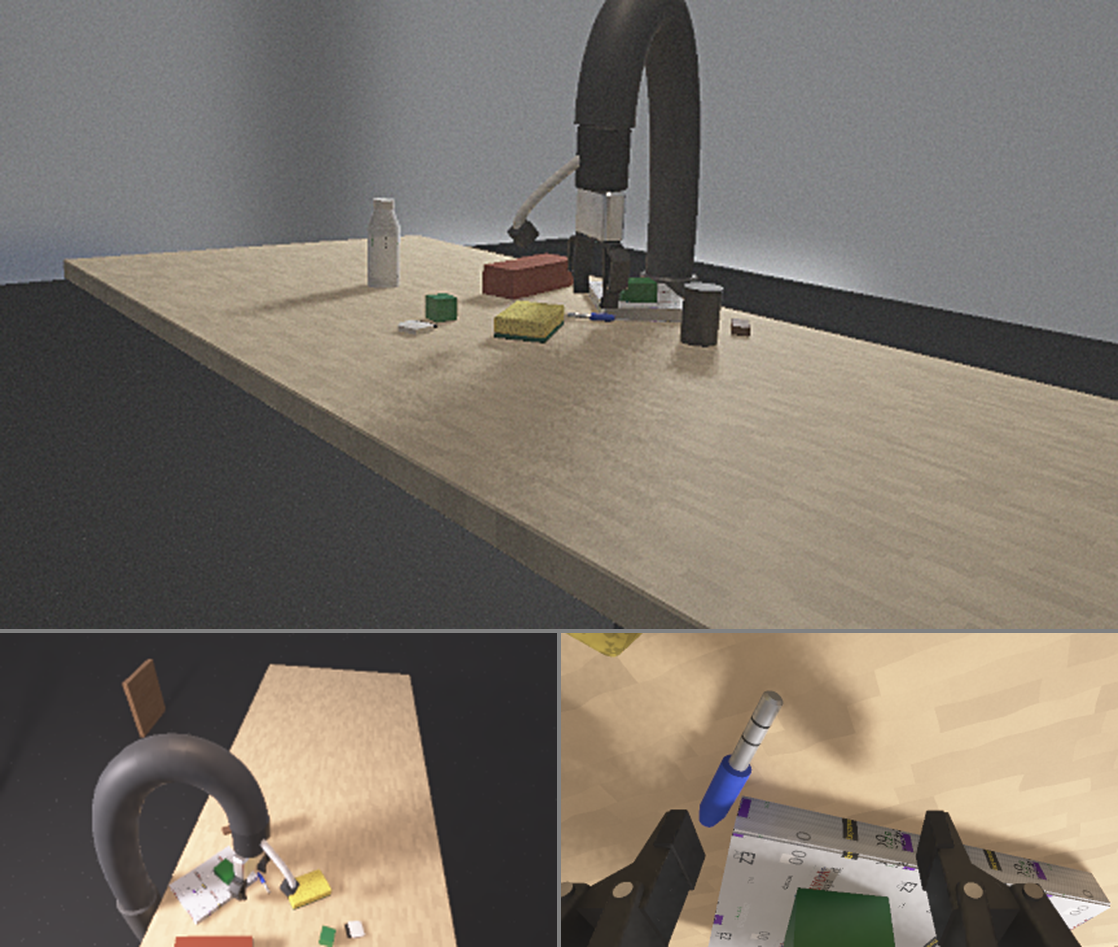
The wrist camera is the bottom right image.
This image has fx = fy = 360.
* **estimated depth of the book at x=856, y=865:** 0.139 m
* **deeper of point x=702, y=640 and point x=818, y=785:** Point x=818, y=785
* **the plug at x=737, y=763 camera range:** 0.115 m
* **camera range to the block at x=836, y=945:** 0.134 m
